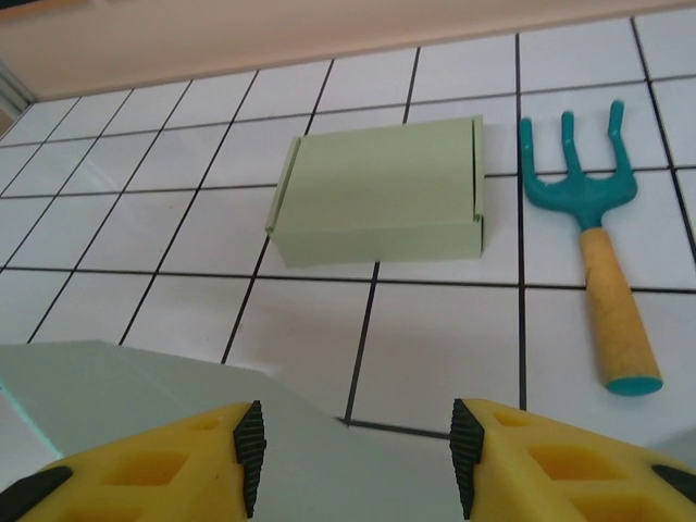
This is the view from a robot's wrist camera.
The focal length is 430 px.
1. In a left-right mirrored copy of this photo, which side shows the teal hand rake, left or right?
left
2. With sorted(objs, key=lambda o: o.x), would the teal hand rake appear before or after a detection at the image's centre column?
after
